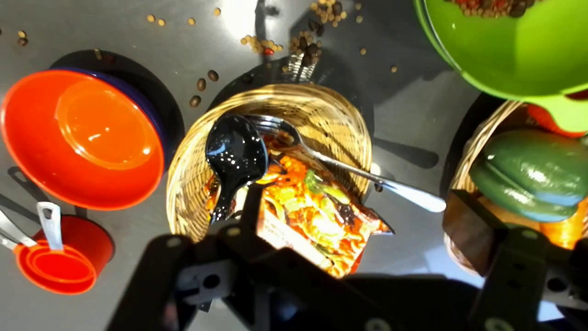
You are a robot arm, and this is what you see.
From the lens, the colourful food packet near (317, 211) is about 29.1 cm away.
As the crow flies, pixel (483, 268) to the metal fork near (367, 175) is 16.4 cm.
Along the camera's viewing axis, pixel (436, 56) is 30.3 cm out.
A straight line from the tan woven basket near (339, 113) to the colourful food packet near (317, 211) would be 8.6 cm long.
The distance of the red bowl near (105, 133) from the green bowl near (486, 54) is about 36.1 cm.
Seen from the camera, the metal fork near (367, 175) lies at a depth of 29.1 cm.
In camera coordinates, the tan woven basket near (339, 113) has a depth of 26.3 cm.
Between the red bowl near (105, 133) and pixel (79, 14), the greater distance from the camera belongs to the red bowl near (105, 133).
